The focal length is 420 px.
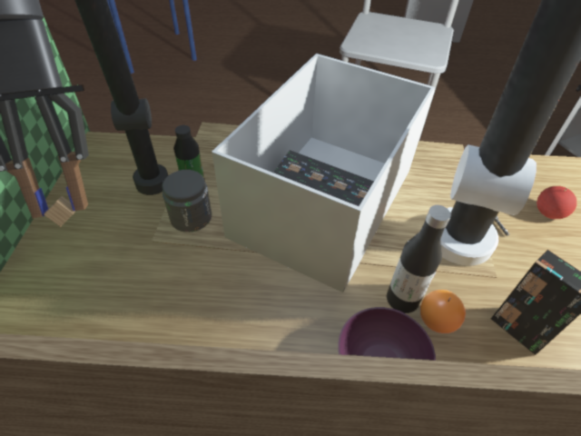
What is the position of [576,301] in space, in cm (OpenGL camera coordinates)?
(39.9, -11.6, -58.5)

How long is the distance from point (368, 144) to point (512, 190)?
14.97 inches

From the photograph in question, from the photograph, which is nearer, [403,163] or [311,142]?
[403,163]

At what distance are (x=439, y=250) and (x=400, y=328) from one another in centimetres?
15.3

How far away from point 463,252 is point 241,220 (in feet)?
1.379

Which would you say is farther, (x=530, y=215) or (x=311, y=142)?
(x=311, y=142)

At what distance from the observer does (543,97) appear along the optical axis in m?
0.585

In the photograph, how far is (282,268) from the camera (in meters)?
0.797

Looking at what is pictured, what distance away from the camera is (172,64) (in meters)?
2.529

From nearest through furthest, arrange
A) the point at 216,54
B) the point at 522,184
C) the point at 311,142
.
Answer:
the point at 522,184
the point at 311,142
the point at 216,54

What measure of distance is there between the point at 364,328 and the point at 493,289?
27.1cm

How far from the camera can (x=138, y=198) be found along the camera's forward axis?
910 mm

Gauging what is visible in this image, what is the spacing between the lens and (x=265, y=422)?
0.426 m

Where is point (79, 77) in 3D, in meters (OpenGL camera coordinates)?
(-1.211, 0.805, -2.403)

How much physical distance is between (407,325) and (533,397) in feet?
1.151

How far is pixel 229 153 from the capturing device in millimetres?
718

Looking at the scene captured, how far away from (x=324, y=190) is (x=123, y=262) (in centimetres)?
41.1

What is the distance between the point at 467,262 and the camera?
79.6 cm

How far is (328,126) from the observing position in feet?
3.311

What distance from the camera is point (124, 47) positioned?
233.2 cm

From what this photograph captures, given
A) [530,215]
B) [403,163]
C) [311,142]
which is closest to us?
[403,163]

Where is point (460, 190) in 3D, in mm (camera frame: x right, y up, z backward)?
(285, 46, -701)

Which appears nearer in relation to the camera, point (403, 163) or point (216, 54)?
point (403, 163)
